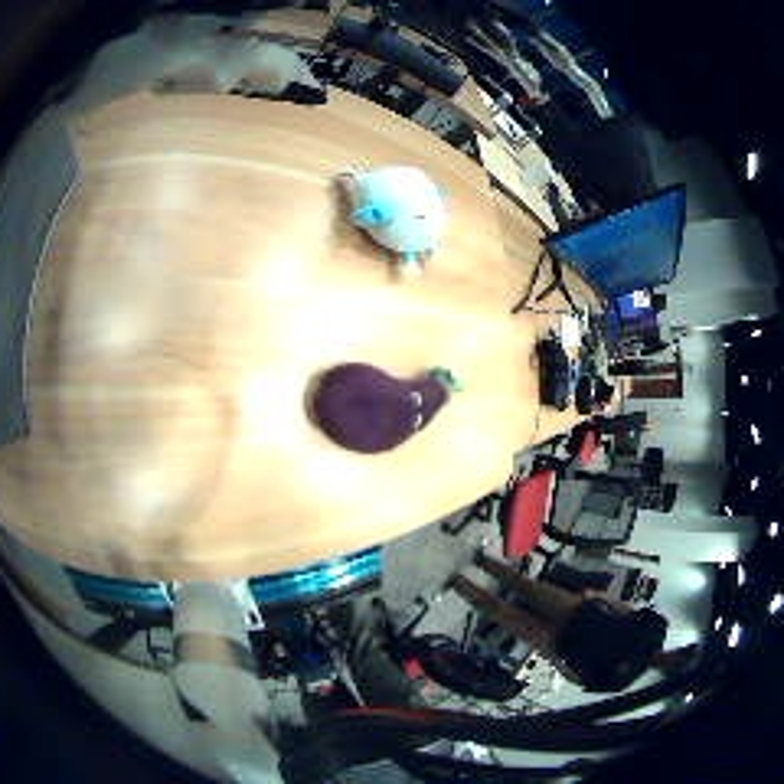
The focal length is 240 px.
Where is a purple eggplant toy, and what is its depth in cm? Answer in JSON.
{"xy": [374, 403], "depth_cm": 21.2}
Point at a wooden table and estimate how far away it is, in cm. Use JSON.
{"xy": [178, 328], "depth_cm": 18.0}
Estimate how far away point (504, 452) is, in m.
0.445
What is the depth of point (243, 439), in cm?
20.8
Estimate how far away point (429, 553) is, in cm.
123.7
